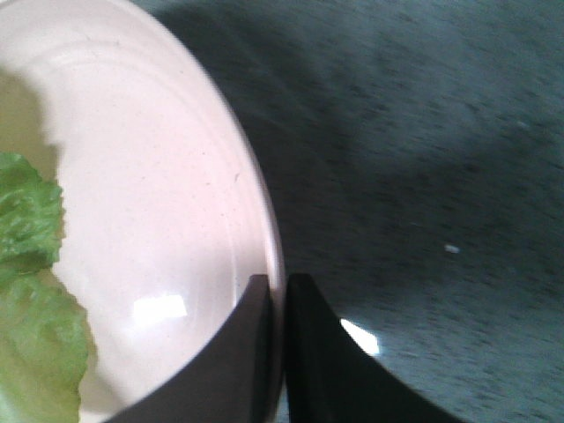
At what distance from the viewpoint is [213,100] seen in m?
0.139

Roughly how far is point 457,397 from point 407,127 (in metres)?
0.117

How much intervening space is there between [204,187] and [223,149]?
0.019 metres

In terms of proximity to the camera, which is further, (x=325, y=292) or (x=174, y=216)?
(x=325, y=292)

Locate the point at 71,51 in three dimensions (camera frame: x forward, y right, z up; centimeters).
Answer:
(16.2, -7.7, 5.4)

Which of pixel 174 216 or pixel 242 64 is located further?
pixel 242 64

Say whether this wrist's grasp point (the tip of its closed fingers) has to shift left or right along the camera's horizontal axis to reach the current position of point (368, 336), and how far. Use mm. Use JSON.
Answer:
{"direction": "right", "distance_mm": 39}

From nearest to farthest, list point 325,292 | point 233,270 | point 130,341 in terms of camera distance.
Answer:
1. point 233,270
2. point 130,341
3. point 325,292

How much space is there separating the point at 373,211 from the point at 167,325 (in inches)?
3.84

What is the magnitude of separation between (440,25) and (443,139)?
0.049m

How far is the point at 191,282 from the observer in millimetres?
163

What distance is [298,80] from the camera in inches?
7.73

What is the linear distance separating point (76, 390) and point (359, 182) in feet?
0.472

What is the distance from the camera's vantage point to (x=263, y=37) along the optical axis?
199mm

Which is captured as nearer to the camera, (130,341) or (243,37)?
(130,341)

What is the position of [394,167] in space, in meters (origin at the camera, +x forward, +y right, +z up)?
(0.191, 0.049, 0.013)

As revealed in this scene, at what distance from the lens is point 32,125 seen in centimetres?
18.4

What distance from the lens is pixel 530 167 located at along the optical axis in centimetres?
18.0

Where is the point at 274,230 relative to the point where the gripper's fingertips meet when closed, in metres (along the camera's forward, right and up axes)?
(0.020, -0.002, 0.020)

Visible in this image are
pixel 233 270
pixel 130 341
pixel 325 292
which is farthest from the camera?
pixel 325 292

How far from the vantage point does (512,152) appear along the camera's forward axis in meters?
0.182

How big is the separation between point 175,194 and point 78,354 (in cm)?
8.0

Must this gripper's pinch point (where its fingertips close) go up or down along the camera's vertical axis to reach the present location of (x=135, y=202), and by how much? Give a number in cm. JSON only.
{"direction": "up", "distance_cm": 2.9}

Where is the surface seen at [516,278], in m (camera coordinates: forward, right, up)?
(0.181, 0.097, -0.033)

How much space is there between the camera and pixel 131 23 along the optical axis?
138 millimetres

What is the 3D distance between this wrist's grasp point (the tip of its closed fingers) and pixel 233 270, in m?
0.037

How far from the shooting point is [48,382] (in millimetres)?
172
